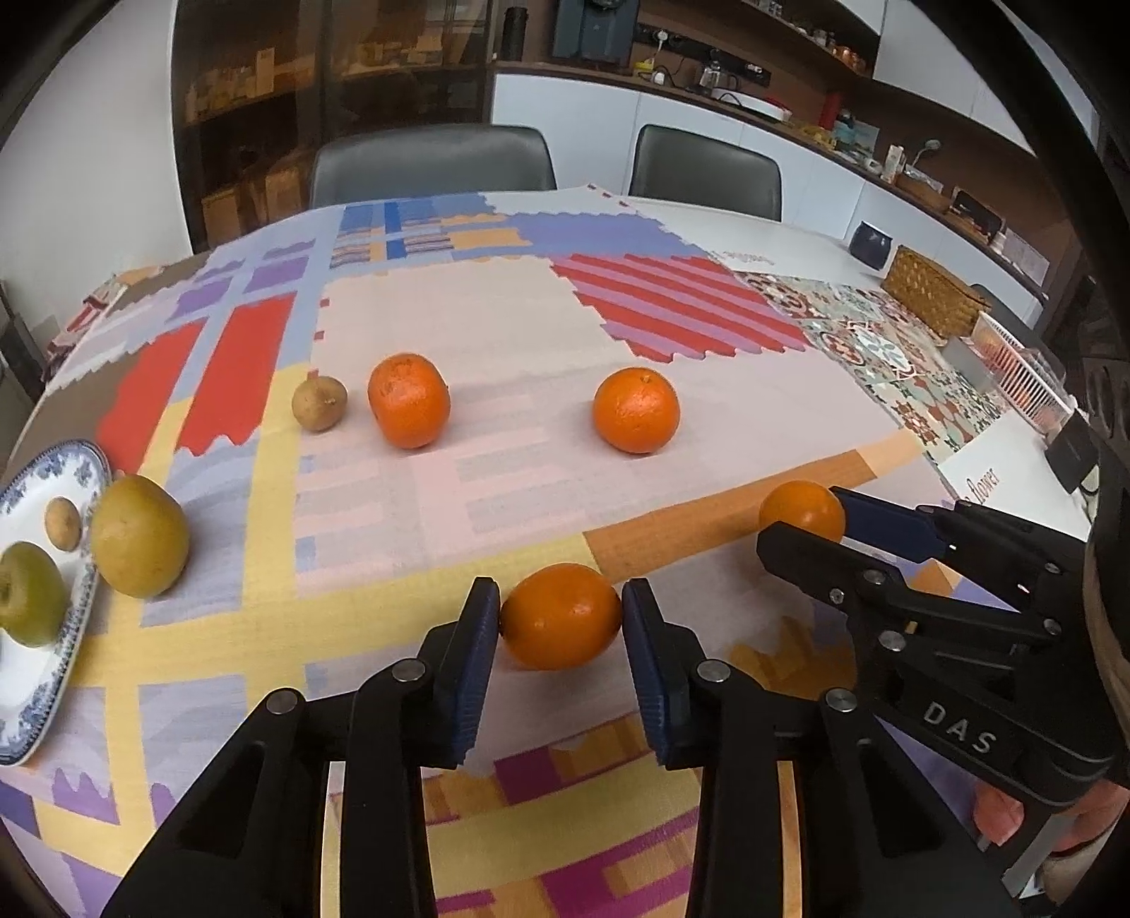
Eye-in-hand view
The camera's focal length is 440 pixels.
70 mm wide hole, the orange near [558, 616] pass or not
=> Yes
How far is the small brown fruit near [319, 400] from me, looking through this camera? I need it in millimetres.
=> I'd estimate 174 mm.
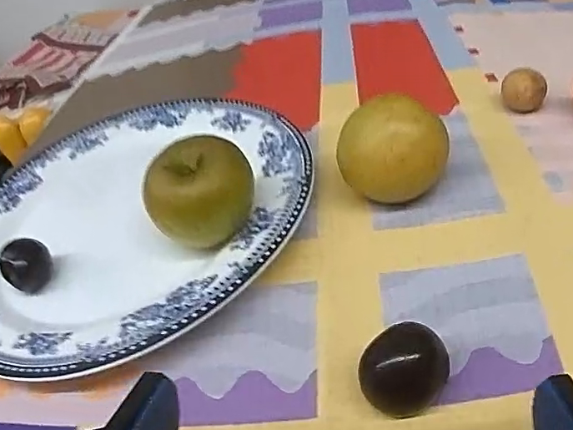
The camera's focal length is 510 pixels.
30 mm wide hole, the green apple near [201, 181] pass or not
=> No
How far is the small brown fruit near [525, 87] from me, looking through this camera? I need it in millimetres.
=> I'd estimate 271 mm.
